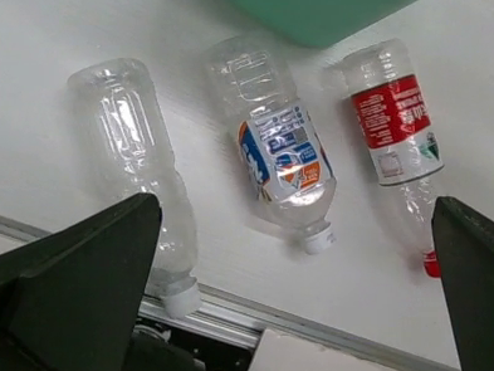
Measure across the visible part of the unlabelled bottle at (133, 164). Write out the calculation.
True span ≈ 21.0 cm
Edges: (102, 63), (181, 317)
Span in the image = √((181 − 102)² + (317 − 63)²) = 266 px
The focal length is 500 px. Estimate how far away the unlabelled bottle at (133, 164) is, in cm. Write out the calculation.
Depth = focal length × true span ÷ span in the image = 500 × 21.0 ÷ 266 = 39.5 cm
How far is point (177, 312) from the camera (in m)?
0.398
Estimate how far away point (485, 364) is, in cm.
10.4
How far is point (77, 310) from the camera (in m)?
0.100
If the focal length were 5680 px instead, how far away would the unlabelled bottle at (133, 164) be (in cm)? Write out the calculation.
Depth = focal length × true span ÷ span in the image = 5680 × 21.0 ÷ 266 = 448.4 cm
